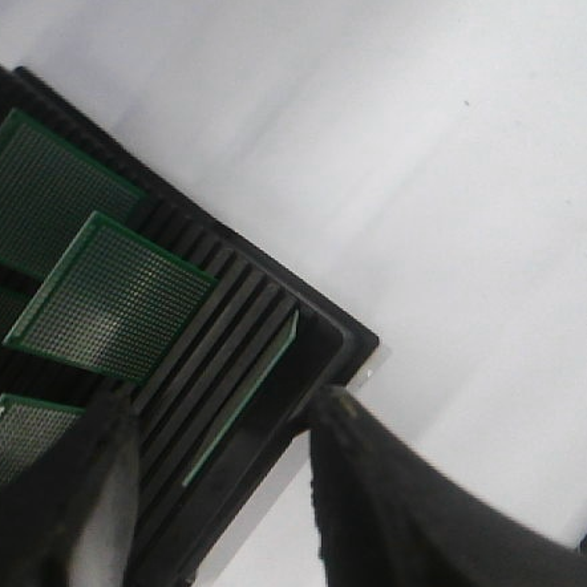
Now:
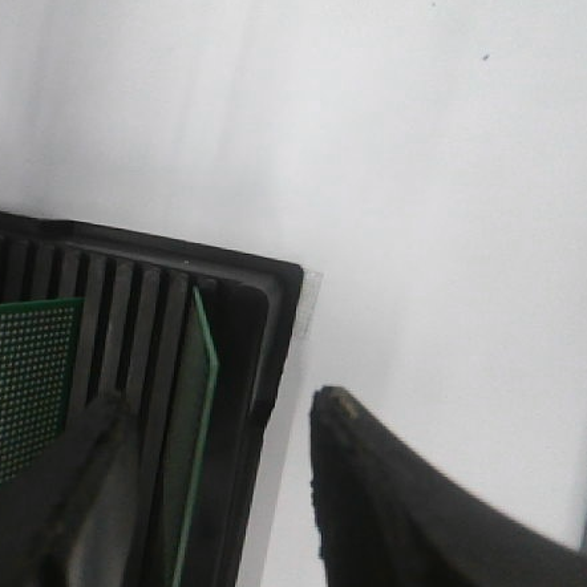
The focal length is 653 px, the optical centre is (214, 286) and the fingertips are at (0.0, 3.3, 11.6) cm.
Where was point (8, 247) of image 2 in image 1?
[189, 226]
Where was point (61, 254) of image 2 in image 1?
[220, 246]
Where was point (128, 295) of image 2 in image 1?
[250, 293]
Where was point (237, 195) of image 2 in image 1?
[358, 269]
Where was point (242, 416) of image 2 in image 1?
[283, 416]
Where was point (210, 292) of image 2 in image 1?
[305, 318]
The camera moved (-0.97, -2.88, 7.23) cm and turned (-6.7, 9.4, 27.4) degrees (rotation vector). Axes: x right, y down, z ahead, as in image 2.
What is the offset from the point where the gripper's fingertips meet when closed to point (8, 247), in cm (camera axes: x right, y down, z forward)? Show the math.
Same point in image 1: (189, 226)
Lens distortion: small
Without the rotation = (189, 226) rotated by (6.7, -9.4, -27.4) degrees = (38, 193)
Disparity in y = 193 - 247 = -54 px
Pixels from centre = 193 - 286 = -93 px
Depth = (focal length * move down - pixels from centre * move ahead) / disparity = (653 * (-2.88) - (-93) * 7.23) / (-54) = (-1880.64 - (-672.39)) / (-54) = -1208.25 / (-54) = 22.4 cm
Right of the camera = (x - centre x) * depth / focal length = (8 - 214) * 22.4 / 653 = -7.1 cm
Down from the camera = (y - centre y) * depth / focal length = (247 - 286) * 22.4 / 653 = -1.3 cm
From the fingertips = (right, down, depth) - fingertips = (-7.1, -1.3, 22.4) - (0.0, 3.3, 11.6) = (-7.1, -4.6, 10.8) cm
Between the fingers? no
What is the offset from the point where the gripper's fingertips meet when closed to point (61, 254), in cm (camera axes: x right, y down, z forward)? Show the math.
Same point in image 1: (220, 246)
Lens distortion: small
Without the rotation = (220, 246) rotated by (6.7, -9.4, -27.4) degrees = (77, 198)
Disparity in y = 198 - 254 = -56 px
Pixels from centre = 198 - 286 = -88 px
Depth = (focal length * move down - pixels from centre * move ahead) / disparity = (653 * (-2.88) - (-88) * 7.23) / (-56) = (-1880.64 - (-636.24)) / (-56) = -1244.4 / (-56) = 22.2 cm
Right of the camera = (x - centre x) * depth / focal length = (61 - 214) * 22.2 / 653 = -5.2 cm
Down from the camera = (y - centre y) * depth / focal length = (254 - 286) * 22.2 / 653 = -1.1 cm
From the fingertips = (right, down, depth) - fingertips = (-5.2, -1.1, 22.2) - (0.0, 3.3, 11.6) = (-5.2, -4.4, 10.6) cm
Between the fingers? no
